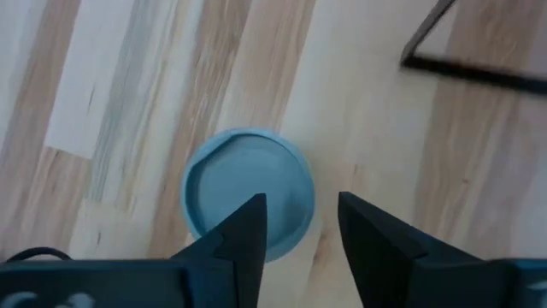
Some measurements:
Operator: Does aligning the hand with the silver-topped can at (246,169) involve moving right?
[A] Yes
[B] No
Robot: [B] No
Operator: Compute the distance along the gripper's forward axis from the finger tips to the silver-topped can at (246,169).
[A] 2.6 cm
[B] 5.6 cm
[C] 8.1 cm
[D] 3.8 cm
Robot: [D] 3.8 cm
